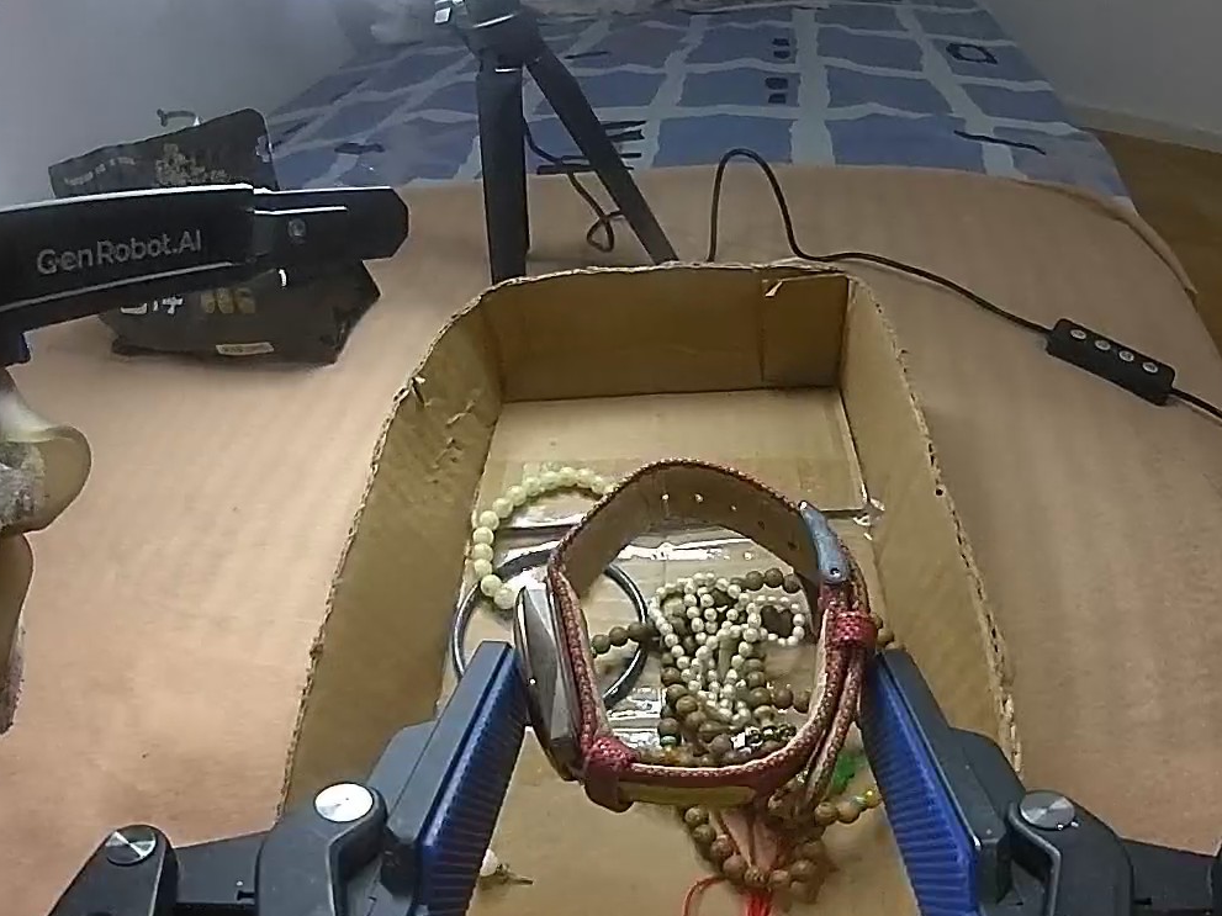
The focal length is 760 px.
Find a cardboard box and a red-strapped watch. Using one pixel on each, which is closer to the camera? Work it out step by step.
Cardboard box: pixel (772, 374), depth: about 33.5 cm
Red-strapped watch: pixel (676, 490), depth: about 13.4 cm
Comparison: 13.4 < 33.5
Closer to the camera: red-strapped watch
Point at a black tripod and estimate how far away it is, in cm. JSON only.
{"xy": [483, 6], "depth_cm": 29.0}
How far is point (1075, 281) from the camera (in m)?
0.403
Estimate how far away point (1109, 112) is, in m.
1.361
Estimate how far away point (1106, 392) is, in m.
0.334
